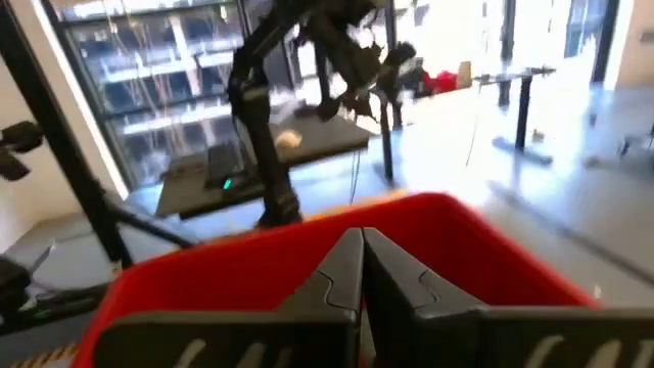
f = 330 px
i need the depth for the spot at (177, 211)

1.04 m.

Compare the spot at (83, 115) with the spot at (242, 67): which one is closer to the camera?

The spot at (242, 67).

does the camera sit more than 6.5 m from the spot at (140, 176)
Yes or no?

No.

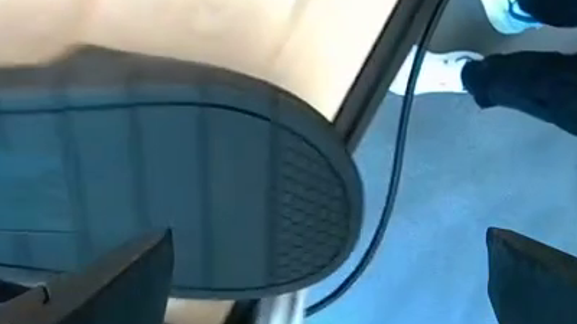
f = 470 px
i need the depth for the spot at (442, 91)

1.17 m.

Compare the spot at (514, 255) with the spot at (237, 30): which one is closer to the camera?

The spot at (514, 255).

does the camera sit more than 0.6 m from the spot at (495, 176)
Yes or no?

Yes.

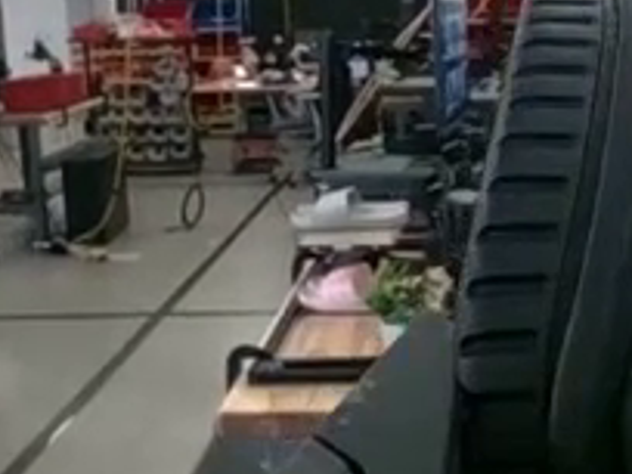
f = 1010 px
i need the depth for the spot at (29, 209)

6.44 m.

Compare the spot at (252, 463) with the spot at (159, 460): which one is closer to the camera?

The spot at (252, 463).

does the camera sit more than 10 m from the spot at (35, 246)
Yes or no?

No.

